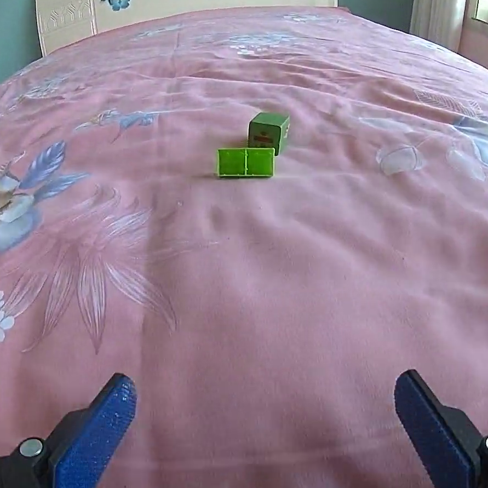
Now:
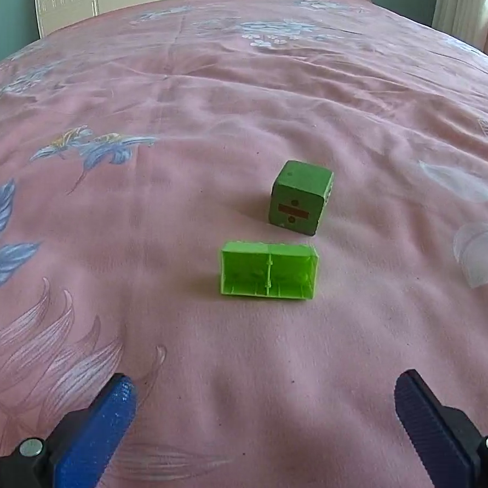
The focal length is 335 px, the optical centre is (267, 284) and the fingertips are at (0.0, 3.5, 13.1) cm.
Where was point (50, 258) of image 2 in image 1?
[99, 176]
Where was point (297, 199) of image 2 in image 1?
[264, 130]
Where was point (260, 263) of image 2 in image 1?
[240, 155]
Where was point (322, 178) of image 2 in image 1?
[281, 118]
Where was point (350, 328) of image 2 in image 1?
[298, 189]
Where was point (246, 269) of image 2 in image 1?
[232, 159]
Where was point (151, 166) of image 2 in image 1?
[169, 126]
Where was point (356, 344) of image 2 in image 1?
[301, 195]
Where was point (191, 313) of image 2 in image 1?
[199, 185]
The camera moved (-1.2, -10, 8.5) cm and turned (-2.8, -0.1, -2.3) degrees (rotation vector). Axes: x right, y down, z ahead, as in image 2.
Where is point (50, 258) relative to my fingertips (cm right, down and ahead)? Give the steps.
In image 1: (99, 176)
Lens distortion: too large to triangulate
Depth by eye ≈ 17.2 cm
Right of the camera ≈ -13.2 cm
Down from the camera ≈ -1.6 cm
Offset = (right, down, depth) - fingertips = (-13.2, -1.6, 17.2) - (0.0, 3.5, 13.1) = (-13.2, -5.1, 4.1) cm
Would the fingertips close on that exact spot? no
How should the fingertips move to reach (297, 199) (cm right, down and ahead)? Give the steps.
In image 1: (264, 130)
Lens distortion: too large to triangulate
Depth by eye ≈ 17.8 cm
Right of the camera ≈ 1.6 cm
Down from the camera ≈ -4.7 cm
Offset = (right, down, depth) - fingertips = (1.6, -4.7, 17.8) - (0.0, 3.5, 13.1) = (1.6, -8.2, 4.7) cm
Would the fingertips close on that exact spot? no
